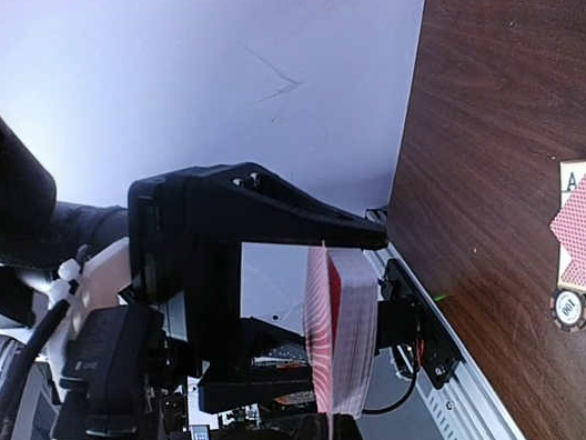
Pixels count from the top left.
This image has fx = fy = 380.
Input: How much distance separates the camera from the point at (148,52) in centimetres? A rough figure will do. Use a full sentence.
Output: In this image, the depth of the point at (148,52) is roughly 45 cm.
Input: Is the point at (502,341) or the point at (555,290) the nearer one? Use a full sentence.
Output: Of the point at (555,290) and the point at (502,341), the one nearer the lens is the point at (555,290).
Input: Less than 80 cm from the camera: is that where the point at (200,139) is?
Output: Yes.
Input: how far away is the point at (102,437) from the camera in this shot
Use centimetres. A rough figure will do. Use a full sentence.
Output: The camera is separated from the point at (102,437) by 7 cm.
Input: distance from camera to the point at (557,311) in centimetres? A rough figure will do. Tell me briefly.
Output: The point at (557,311) sits 24 cm from the camera.
